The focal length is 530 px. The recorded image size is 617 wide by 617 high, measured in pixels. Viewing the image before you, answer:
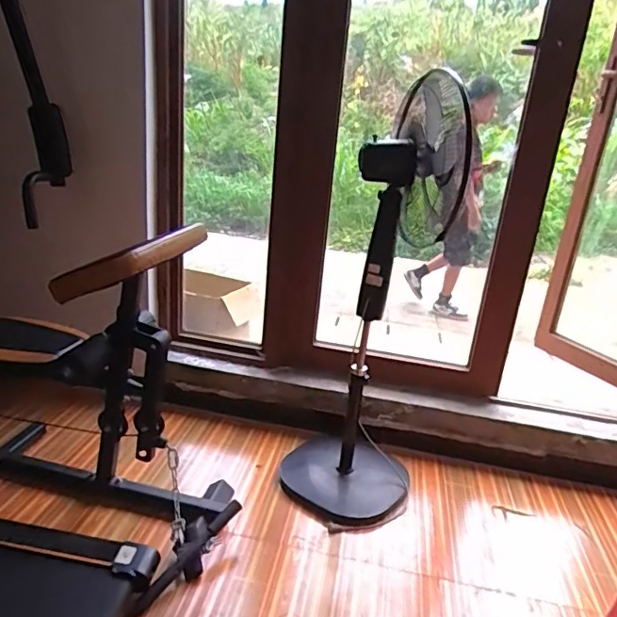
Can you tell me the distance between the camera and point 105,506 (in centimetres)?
158.6

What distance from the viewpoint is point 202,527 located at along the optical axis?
146.4cm

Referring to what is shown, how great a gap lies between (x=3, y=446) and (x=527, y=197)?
2.075 metres

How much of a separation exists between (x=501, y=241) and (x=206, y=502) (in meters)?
1.492

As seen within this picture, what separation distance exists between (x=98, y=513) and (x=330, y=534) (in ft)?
2.285

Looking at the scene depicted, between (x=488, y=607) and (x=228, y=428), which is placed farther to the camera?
(x=228, y=428)

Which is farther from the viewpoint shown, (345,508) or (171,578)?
(345,508)

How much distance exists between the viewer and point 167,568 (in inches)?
55.10

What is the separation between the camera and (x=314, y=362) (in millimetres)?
2152

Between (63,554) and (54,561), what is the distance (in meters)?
0.026

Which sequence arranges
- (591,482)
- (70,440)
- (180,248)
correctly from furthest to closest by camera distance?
1. (591,482)
2. (70,440)
3. (180,248)

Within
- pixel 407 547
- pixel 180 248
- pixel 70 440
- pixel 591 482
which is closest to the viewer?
pixel 180 248

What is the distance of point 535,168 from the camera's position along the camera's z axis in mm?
2036

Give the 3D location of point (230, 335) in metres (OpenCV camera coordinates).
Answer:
(-0.349, 0.123, 2.345)

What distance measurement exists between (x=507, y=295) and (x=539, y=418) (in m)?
0.484

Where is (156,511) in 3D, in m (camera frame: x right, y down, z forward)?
(-0.457, 0.610, 1.569)

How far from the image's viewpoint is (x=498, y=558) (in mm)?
1579

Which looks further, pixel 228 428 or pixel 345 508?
pixel 228 428

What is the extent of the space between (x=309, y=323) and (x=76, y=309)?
36.38 inches

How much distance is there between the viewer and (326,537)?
1559 millimetres

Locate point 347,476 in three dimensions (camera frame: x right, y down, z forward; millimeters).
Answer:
(130, 569, 1786)

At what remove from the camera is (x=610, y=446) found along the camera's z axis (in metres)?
1.949

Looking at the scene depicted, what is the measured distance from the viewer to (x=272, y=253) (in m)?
2.242
